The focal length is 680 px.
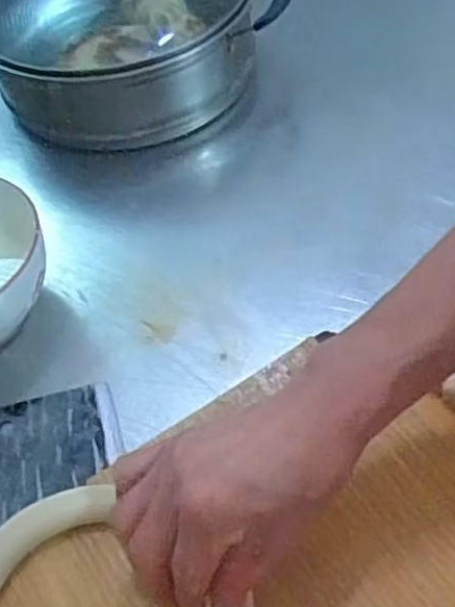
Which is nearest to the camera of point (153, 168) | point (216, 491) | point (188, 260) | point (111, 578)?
point (216, 491)

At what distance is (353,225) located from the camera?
1.770 ft

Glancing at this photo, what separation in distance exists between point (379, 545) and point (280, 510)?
97 millimetres

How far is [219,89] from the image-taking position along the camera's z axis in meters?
0.61

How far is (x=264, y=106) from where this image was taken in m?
0.65

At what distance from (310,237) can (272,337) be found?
0.10m

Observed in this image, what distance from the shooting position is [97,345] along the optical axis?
48.3 centimetres

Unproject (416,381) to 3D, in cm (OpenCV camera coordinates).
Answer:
(8.9, 3.7, 31.0)

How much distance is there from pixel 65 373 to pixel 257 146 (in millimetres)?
279

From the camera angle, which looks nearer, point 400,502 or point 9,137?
point 400,502

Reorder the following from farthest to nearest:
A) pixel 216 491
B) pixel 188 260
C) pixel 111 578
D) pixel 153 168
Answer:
1. pixel 153 168
2. pixel 188 260
3. pixel 111 578
4. pixel 216 491

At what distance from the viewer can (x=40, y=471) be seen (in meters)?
0.42

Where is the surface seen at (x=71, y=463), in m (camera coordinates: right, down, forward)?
(-0.095, 0.099, 0.424)

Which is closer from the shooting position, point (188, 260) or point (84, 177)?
point (188, 260)

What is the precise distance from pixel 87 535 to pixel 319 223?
30.0 cm

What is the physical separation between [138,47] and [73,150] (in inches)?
4.92

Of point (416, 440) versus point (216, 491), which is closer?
point (216, 491)

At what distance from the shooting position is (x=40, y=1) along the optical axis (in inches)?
28.02

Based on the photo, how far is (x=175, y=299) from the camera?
50.2 centimetres

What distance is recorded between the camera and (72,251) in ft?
1.79

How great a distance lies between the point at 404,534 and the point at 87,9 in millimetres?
603

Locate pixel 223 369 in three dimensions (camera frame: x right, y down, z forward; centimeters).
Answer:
(-0.2, 4.5, 46.0)

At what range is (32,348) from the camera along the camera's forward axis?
0.49 metres
